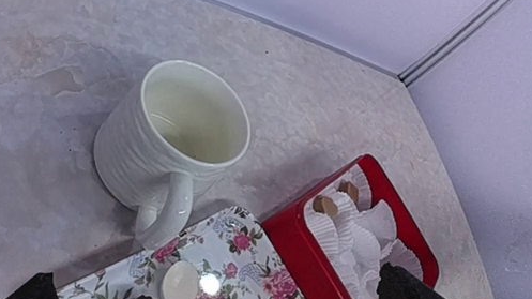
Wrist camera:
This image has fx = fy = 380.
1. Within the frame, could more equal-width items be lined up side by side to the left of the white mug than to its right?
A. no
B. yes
A
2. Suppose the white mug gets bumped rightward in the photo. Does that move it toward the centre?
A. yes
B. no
A
